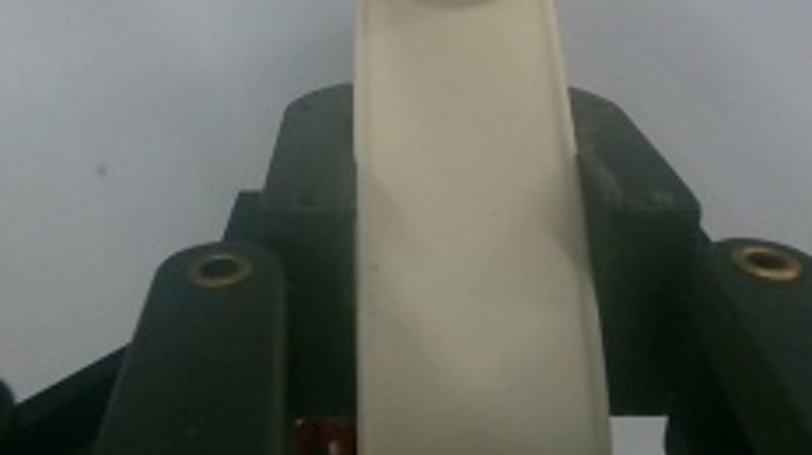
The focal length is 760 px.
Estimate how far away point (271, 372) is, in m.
0.061
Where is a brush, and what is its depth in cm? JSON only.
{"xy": [474, 264], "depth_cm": 8.2}
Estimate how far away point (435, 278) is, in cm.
8.2
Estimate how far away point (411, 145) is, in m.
0.089
